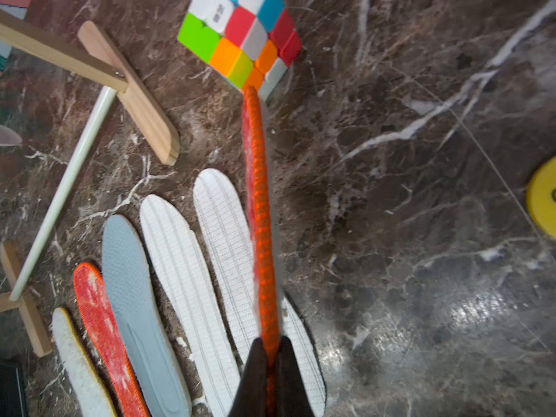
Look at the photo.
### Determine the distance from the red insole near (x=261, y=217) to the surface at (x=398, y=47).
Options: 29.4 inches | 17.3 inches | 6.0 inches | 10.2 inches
6.0 inches

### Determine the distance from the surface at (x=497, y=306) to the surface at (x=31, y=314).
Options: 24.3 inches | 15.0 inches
24.3 inches

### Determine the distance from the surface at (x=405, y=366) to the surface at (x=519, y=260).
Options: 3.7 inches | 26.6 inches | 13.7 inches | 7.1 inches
3.7 inches

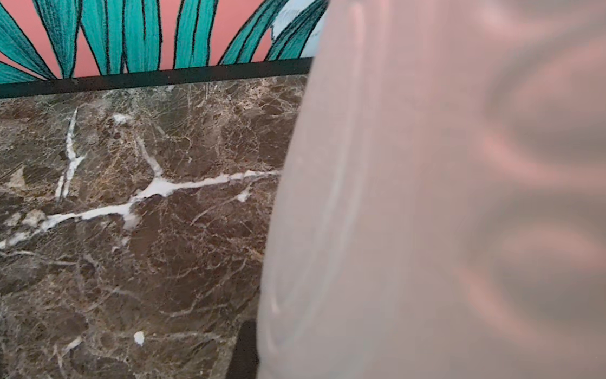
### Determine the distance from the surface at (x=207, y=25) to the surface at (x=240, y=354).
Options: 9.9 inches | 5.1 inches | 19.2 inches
9.9 inches

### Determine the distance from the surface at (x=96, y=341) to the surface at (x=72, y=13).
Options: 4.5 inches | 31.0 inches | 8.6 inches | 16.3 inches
8.6 inches

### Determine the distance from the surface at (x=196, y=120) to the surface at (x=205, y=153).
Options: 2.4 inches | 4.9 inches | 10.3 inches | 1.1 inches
1.1 inches

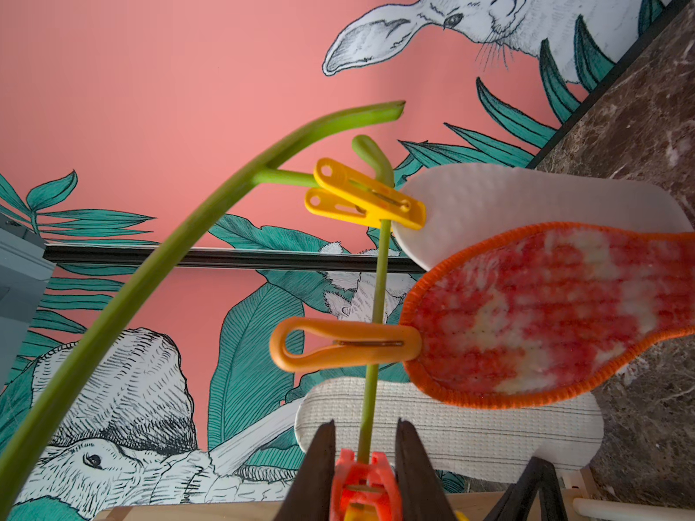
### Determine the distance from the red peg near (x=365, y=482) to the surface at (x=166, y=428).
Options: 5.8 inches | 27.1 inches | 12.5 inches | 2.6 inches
27.1 inches

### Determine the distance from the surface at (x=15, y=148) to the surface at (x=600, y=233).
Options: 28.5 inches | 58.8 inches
28.5 inches

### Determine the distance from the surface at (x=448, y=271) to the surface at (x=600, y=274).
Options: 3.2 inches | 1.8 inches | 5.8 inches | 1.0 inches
3.2 inches

